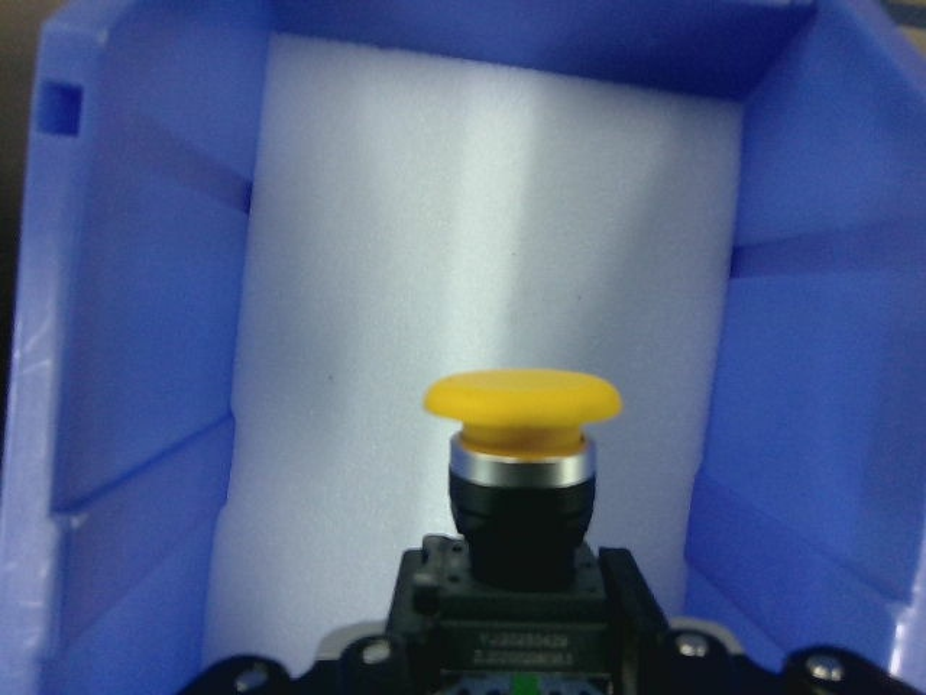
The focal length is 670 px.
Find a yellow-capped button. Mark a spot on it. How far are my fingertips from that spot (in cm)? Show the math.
Where the fingertips would meet: pixel (515, 590), depth ≈ 16.0 cm
Yellow-capped button: pixel (523, 413), depth ≈ 13.2 cm
Ahead = object depth − fingertip depth = 13.2 − 16.0 = -2.8 cm
Right of the fingertips ≈ -0.1 cm
Down from the fingertips ≈ -4.5 cm
Straight-line distance = √(ahead² + right² + down²) = √((-2.8)² + (-0.1)² + (-4.5)²) = 5.3 cm
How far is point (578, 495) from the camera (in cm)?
13.3
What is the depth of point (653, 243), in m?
0.245
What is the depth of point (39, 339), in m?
0.130
